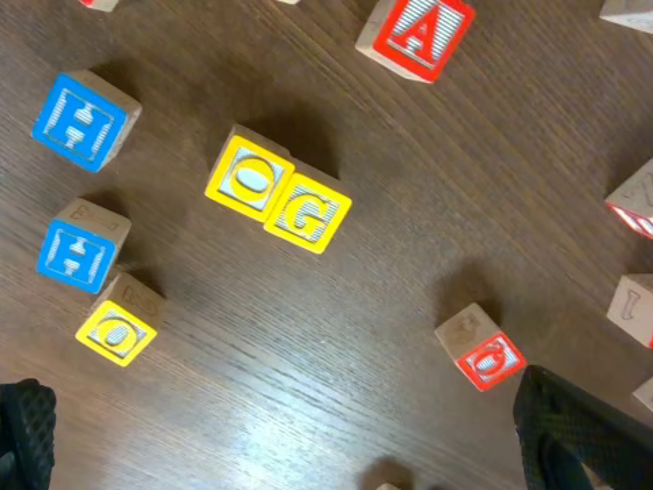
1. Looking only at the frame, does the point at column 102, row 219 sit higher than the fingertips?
Yes.
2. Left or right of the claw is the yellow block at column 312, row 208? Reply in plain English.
Relative to my fingers, the yellow block at column 312, row 208 is on my right.
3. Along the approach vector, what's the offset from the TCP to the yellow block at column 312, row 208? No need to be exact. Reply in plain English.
The fingertips would draw even with the yellow block at column 312, row 208 after a forward move of 12 cm.
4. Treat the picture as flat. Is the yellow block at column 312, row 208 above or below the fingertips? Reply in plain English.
The yellow block at column 312, row 208 appears above the fingertips in the picture.
